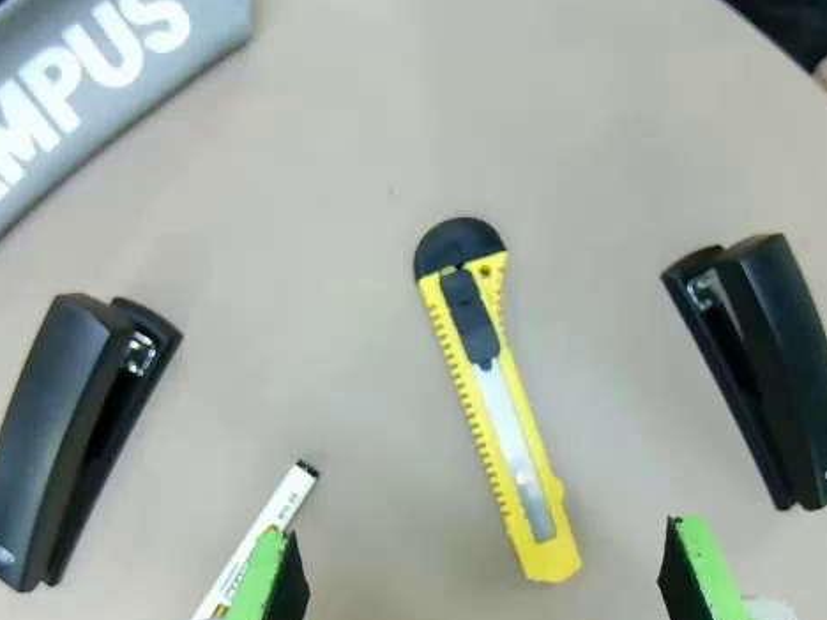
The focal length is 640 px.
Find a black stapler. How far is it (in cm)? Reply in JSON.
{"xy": [744, 301], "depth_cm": 22.3}
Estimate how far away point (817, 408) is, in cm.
22.0
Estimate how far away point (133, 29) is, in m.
0.212
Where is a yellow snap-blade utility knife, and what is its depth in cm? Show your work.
Location: (462, 257)
Opposite edges: (450, 219), (536, 580)
Size in pixels = √((536 - 450)² + (580 - 219)²) = 371 px
True size ≈ 14.4 cm
Depth = focal length × true size / size in pixels = 640 × 14.4 / 371 = 24.8 cm
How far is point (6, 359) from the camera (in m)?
0.228
